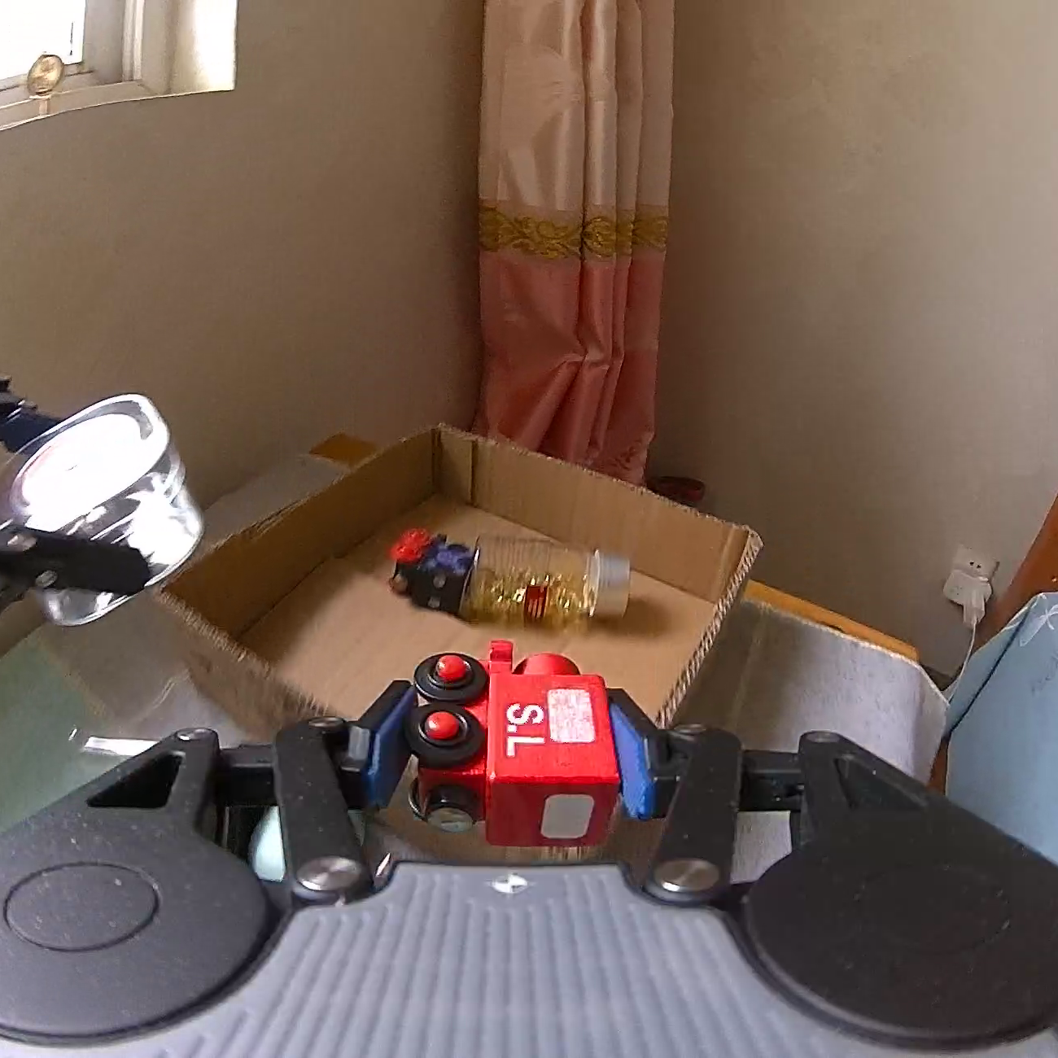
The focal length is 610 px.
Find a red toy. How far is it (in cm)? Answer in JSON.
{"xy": [514, 751], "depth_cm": 10.9}
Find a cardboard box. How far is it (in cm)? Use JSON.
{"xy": [297, 626], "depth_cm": 34.7}
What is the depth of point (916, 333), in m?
0.723
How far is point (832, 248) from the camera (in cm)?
73.3
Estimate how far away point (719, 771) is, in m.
0.081
